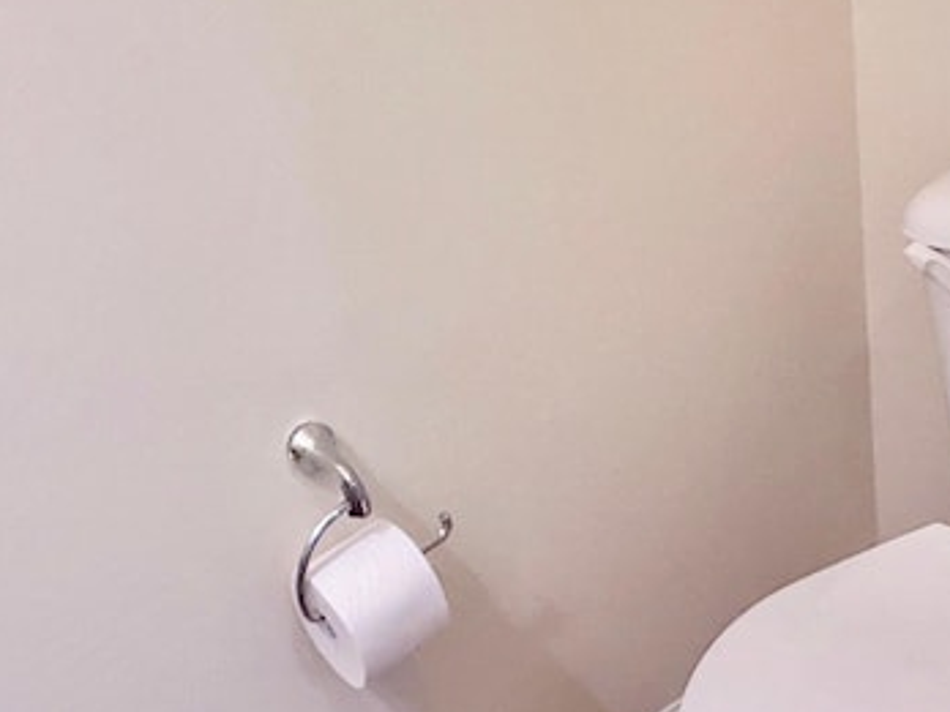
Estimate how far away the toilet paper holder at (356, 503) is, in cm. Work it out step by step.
Edge pixels: (319, 421), (319, 624)
Physical size ≈ 19.2 cm
Apparent size = 624 - 421 = 203 px
Focal length ≈ 1350 px
Depth = focal length · physical size / apparent size = 1350 · 19.2 / 203 = 127.7 cm
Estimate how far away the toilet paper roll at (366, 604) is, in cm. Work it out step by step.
Edge pixels: (311, 642), (429, 558)
Physical size ≈ 13.5 cm
Apparent size = √((429 - 311)² + (642 - 558)²) = 145 px
Depth = focal length · physical size / apparent size = 1350 · 13.5 / 145 = 125.7 cm
